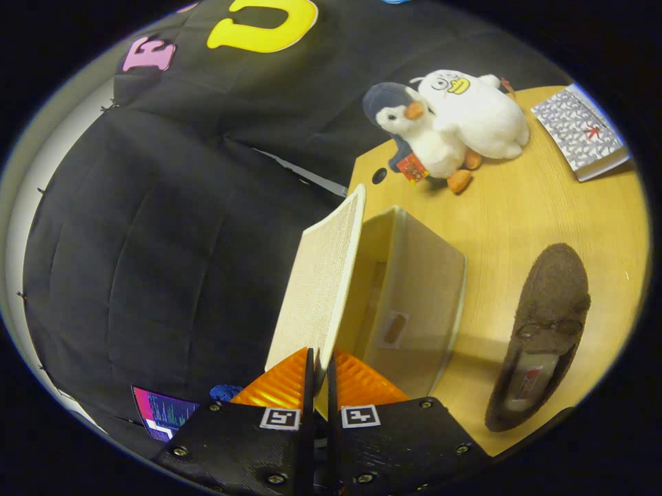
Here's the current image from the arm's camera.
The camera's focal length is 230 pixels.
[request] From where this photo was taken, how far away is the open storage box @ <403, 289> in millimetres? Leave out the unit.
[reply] 202
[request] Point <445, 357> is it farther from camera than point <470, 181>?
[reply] no
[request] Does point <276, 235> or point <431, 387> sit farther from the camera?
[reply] point <276, 235>
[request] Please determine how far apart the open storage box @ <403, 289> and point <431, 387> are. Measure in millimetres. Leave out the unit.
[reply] 201
